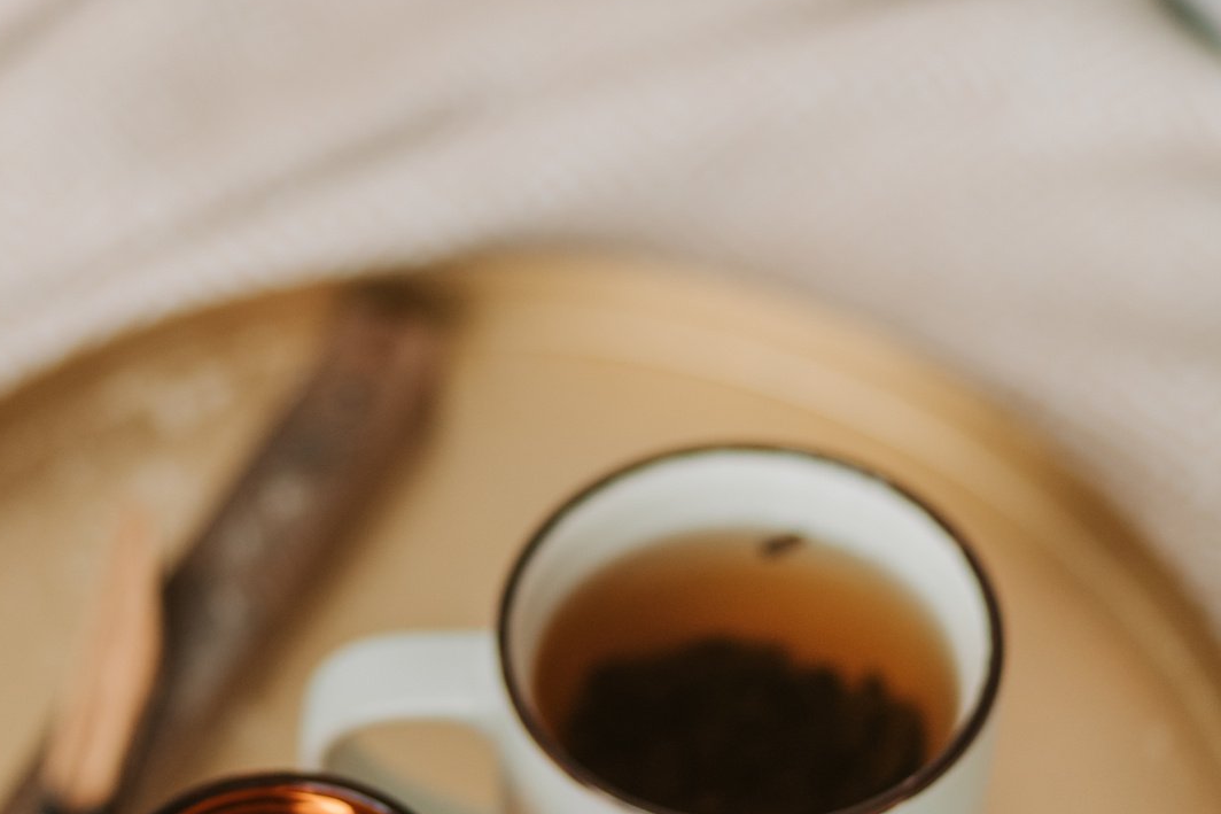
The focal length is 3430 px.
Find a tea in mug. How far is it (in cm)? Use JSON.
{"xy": [745, 679], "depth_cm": 63.2}
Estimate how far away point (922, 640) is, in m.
0.618
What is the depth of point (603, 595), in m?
0.630
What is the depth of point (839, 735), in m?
0.619
